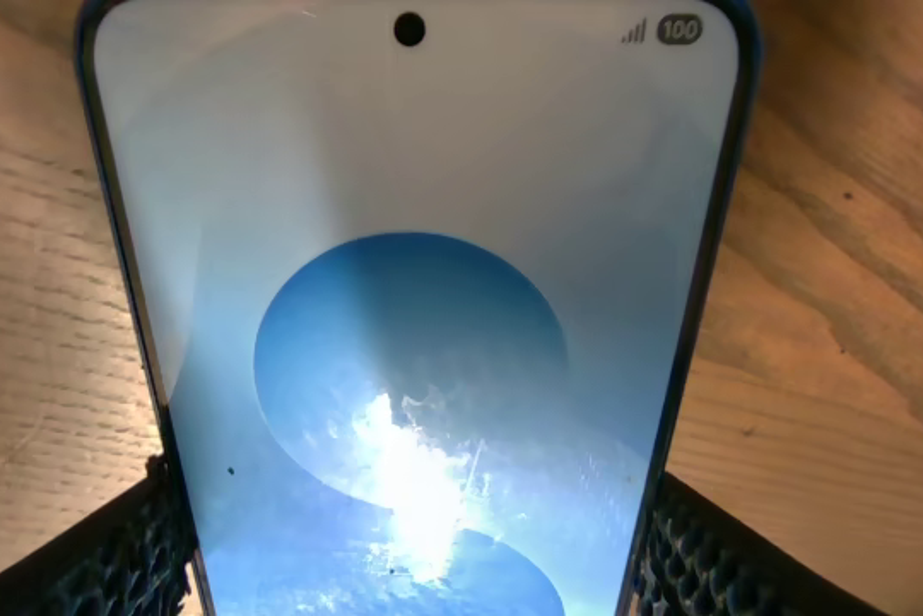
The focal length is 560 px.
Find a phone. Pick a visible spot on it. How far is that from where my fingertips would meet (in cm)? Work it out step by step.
Where the fingertips would meet: pixel (411, 505), depth ≈ 9.5 cm
Phone: pixel (417, 177), depth ≈ 6.6 cm
Forward = object depth - fingertip depth = 6.6 - 9.5 = -2.9 cm
Right of the fingertips ≈ 0.1 cm
Down from the fingertips ≈ -4.9 cm
Straight-line distance = sqrt(forward^2 + right^2 + down^2) = sqrt((-2.9)^2 + 0.1^2 + (-4.9)^2) = 5.7 cm
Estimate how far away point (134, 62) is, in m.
0.062
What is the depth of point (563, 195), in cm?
6.7
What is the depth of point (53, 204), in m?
0.083
